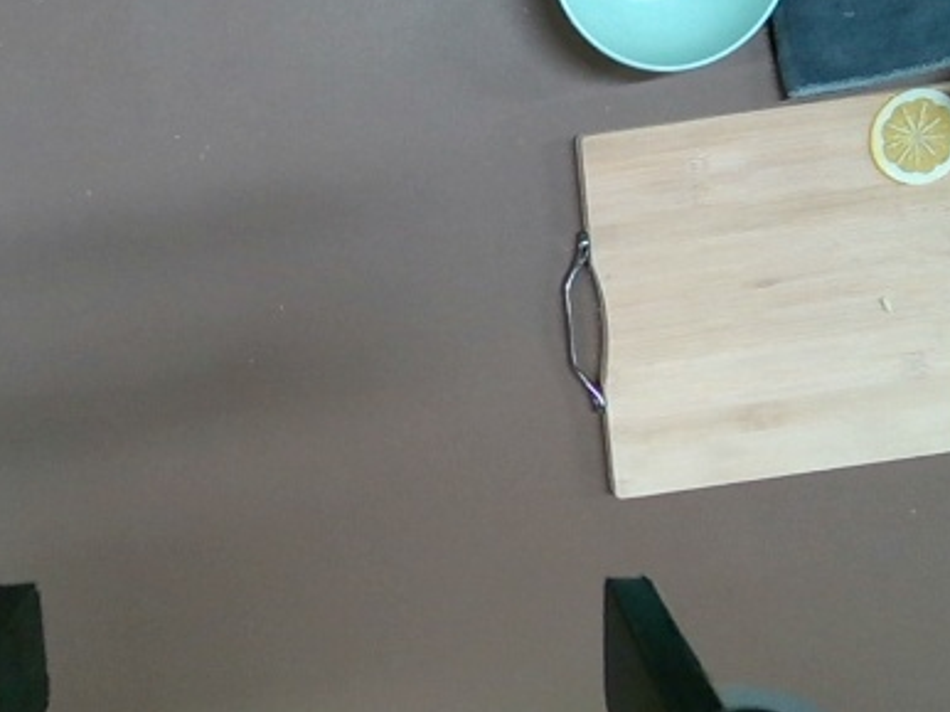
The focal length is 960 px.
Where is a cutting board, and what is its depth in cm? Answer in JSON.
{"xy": [791, 294], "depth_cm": 58.7}
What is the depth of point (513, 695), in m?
0.644
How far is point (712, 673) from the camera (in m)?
0.643
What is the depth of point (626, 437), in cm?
60.4
